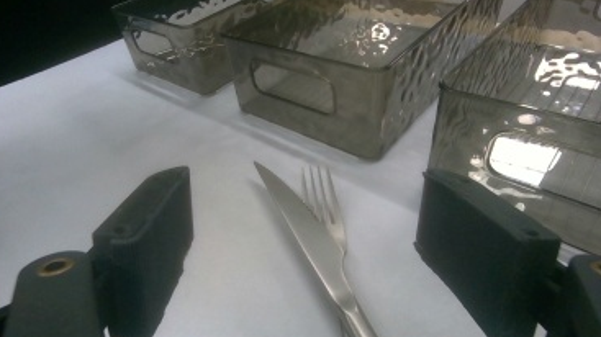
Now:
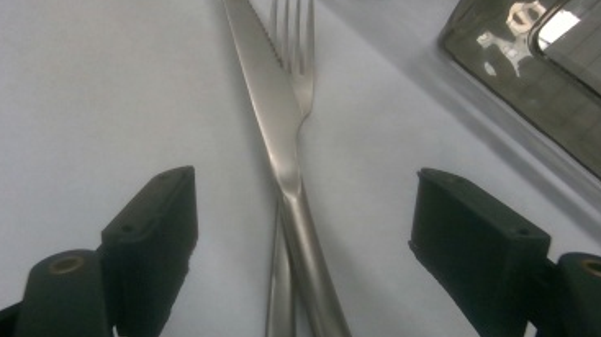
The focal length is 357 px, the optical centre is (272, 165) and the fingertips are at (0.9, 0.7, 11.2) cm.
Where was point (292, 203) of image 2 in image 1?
[351, 316]
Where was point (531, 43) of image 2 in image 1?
[487, 168]
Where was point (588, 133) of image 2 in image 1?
[568, 223]
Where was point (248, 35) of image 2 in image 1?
[288, 203]
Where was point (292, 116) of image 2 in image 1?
[335, 254]
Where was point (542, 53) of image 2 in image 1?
[499, 173]
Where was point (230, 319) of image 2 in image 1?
out of view
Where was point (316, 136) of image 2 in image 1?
[357, 267]
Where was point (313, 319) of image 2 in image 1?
out of view
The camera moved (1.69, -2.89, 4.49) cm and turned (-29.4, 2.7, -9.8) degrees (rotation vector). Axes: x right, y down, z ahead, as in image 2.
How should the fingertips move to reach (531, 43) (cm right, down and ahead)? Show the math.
Match in image 1: (487, 168)
Lens distortion: small
Corrected for the turn = (487, 168) rotated by (29.4, -2.7, 9.8) degrees = (499, 13)
Shift in x = 499 - 531 = -32 px
Pixels from centre = 499 - 272 = 227 px
Depth = (focal length × move right - pixels from centre × move ahead) / shift = (357 × 1.69 - 227 × 4.49) / (-32) = (603.33 - 1019.23) / (-32) = -415.9 / (-32) = 13.0 cm
Right of the camera = (x - centre x) × depth / focal length = (531 - 272) × 13.0 / 357 = 9.4 cm
Down from the camera = (y - centre y) × depth / focal length = (43 - 165) × 13.0 / 357 = -4.4 cm
From the fingertips = (right, down, depth) - fingertips = (9.4, -4.4, 13.0) - (0.9, 0.7, 11.2) = (8.5, -5.1, 1.8) cm
Between the fingers? no
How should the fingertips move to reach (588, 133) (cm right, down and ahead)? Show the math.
Match in image 1: (568, 223)
Lens distortion: small
Corrected for the turn = (568, 223) rotated by (29.4, -2.7, 9.8) degrees = (547, 85)
Shift in y = 85 - 133 = -48 px
Pixels from centre = 85 - 165 = -80 px
Depth = (focal length × move down - pixels from centre × move ahead) / shift = (357 × (-2.89) - (-80) × 4.49) / (-48) = (-1031.73 - (-359.2)) / (-48) = -672.53 / (-48) = 14.0 cm
Right of the camera = (x - centre x) × depth / focal length = (588 - 272) × 14.0 / 357 = 12.4 cm
Down from the camera = (y - centre y) × depth / focal length = (133 - 165) × 14.0 / 357 = -1.3 cm
From the fingertips = (right, down, depth) - fingertips = (12.4, -1.3, 14.0) - (0.9, 0.7, 11.2) = (11.5, -2.0, 2.8) cm
Between the fingers? no
